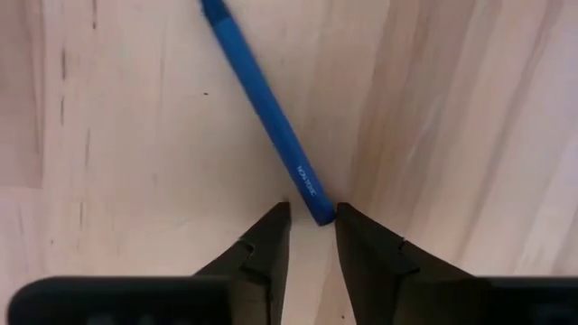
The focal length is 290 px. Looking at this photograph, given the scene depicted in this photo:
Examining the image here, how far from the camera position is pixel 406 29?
0.260 feet

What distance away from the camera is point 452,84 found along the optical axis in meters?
0.083

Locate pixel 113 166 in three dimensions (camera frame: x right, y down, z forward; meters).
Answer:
(-0.055, 0.001, 0.093)

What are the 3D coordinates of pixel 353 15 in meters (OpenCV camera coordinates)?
(0.018, -0.040, 0.079)

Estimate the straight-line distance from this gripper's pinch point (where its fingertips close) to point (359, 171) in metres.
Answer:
0.027

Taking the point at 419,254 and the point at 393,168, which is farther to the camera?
the point at 393,168

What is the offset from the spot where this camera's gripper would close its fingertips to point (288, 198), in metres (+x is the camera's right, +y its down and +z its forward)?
(-0.010, -0.008, -0.015)

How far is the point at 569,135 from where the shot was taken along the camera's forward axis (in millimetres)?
85

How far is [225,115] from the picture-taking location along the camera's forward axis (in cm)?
8.7

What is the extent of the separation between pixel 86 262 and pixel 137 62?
2.85 inches

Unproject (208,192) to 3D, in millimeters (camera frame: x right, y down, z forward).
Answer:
(-25, 9, 94)

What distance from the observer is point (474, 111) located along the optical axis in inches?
3.33

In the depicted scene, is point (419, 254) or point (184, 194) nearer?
point (419, 254)

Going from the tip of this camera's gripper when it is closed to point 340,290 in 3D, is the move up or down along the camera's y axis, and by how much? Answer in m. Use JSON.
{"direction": "down", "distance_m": 0.026}

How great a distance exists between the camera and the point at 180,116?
0.088 m

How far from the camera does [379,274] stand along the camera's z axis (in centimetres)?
7.0

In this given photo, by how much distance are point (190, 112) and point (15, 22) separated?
0.054m

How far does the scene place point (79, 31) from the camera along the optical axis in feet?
0.270

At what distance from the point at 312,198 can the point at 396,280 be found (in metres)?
0.037

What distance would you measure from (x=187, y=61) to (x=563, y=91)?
0.351ft

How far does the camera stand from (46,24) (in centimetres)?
8.2

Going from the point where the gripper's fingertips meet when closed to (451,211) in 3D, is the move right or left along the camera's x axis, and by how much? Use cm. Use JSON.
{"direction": "right", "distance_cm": 4.2}

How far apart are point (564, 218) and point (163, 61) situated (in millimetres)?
133

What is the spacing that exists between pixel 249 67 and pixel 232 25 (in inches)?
0.46

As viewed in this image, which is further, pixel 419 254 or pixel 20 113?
pixel 20 113
